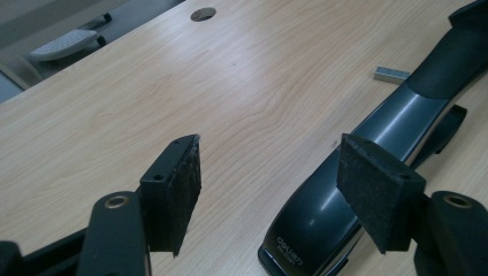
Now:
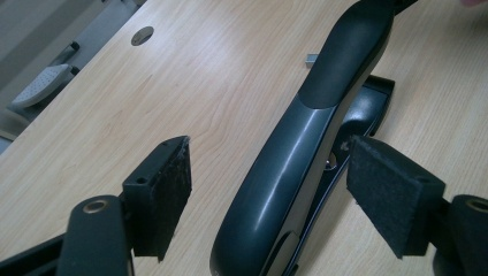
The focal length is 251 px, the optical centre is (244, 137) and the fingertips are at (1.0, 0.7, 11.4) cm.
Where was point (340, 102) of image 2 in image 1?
[452, 98]
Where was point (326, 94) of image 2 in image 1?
[439, 87]
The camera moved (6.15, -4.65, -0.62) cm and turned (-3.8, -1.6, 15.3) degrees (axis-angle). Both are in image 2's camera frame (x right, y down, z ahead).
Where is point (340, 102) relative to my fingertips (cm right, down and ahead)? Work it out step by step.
In image 1: (452, 98)
Lens distortion: small
Without the rotation = (452, 98) rotated by (3.8, 1.6, -15.3) degrees = (448, 23)
Disparity in x = 448 − 340 = 108 px
Pixels from centre = 448 − 244 = 204 px
Depth = (focal length × move right − pixels from centre × move ahead) / disparity = (251 × 6.15 − 204 × (-0.62)) / 108 = (1543.65 − (-126.48)) / 108 = 1670.13 / 108 = 15.5 cm
Right of the camera = (x − centre x) × depth / focal length = (340 − 244) × 15.5 / 251 = 5.9 cm
Down from the camera = (y − centre y) × depth / focal length = (102 − 137) × 15.5 / 251 = -2.2 cm
Offset = (right, down, depth) − fingertips = (5.9, -2.2, 15.5) − (1.0, 0.7, 11.4) = (4.9, -2.9, 4.1) cm
Between the fingers? no
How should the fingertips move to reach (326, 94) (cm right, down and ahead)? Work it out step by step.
In image 1: (439, 87)
Lens distortion: small
Without the rotation = (439, 87) rotated by (3.8, 1.6, -15.3) degrees = (432, 15)
Disparity in x = 432 − 326 = 106 px
Pixels from centre = 432 − 244 = 188 px
Depth = (focal length × move right − pixels from centre × move ahead) / disparity = (251 × 6.15 − 188 × (-0.62)) / 106 = (1543.65 − (-116.56)) / 106 = 1660.21 / 106 = 15.7 cm
Right of the camera = (x − centre x) × depth / focal length = (326 − 244) × 15.7 / 251 = 5.1 cm
Down from the camera = (y − centre y) × depth / focal length = (94 − 137) × 15.7 / 251 = -2.7 cm
Offset = (right, down, depth) − fingertips = (5.1, -2.7, 15.7) − (1.0, 0.7, 11.4) = (4.1, -3.4, 4.3) cm
Between the fingers? no
